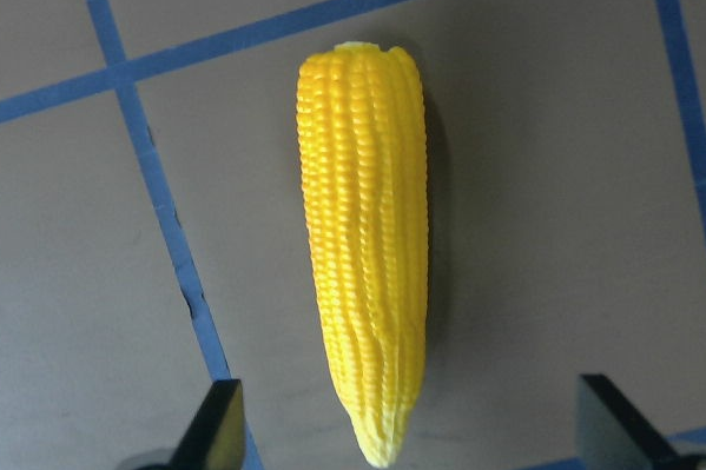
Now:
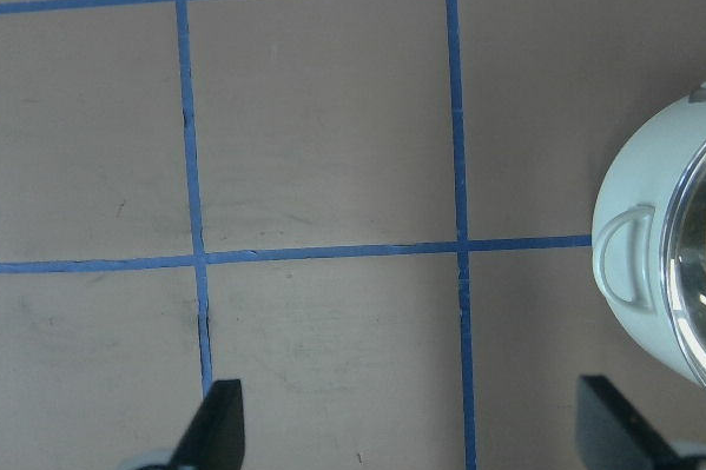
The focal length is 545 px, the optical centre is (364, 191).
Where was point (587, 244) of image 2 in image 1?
out of view
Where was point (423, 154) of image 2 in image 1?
[657, 280]
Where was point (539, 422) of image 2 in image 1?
out of view
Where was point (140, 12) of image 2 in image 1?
[55, 125]
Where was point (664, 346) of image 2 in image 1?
out of view
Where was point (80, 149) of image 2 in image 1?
[18, 391]
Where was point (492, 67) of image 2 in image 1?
out of view
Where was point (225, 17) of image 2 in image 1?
[218, 99]
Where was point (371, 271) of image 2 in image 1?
out of view
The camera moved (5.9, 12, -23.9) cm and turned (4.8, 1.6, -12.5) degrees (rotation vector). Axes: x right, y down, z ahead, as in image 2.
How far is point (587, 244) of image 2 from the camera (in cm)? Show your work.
Match in image 1: out of view, so can't triangulate
Estimated depth ≈ 48.2 cm
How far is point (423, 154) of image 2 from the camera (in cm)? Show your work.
Match in image 1: (657, 280)
Lens distortion: small
With the camera's turn undone = (657, 280) rotated by (-4.8, -1.6, 12.5) degrees = (613, 386)
Parallax in y = 386 - 154 = 232 px
Pixels from centre = 386 - 191 = 195 px
Depth = (focal length × move down - pixels from centre × move ahead) / parallax = (545 × 12 - 195 × (-23.9)) / 232 = (6540 - (-4660.5)) / 232 = 11200.5 / 232 = 48.3 cm
